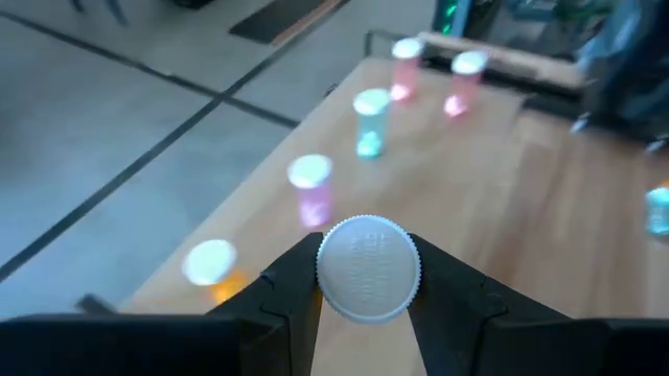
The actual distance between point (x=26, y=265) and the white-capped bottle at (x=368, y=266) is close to 73 in.
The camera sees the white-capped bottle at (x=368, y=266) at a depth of 3 in.
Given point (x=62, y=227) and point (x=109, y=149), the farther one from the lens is point (x=109, y=149).
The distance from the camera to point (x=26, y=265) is 54 in.
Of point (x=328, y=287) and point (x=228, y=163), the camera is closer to point (x=328, y=287).
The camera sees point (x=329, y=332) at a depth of 9 in.
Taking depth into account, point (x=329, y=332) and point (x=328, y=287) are 6 in apart.
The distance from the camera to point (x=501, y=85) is 24 in.
